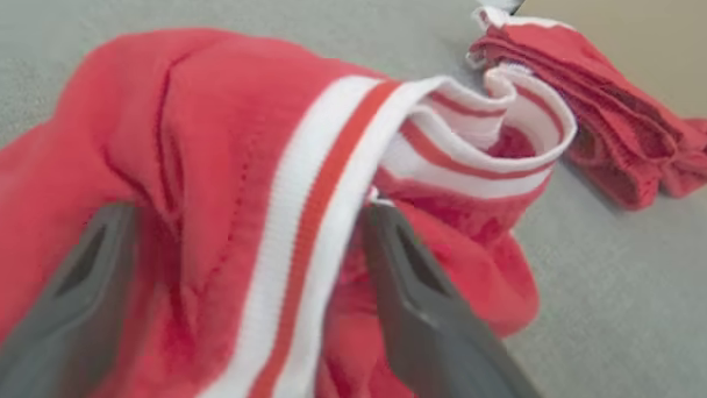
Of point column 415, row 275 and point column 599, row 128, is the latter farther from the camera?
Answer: yes
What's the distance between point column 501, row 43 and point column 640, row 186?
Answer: 11.6 cm
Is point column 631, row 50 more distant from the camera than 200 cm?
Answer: no
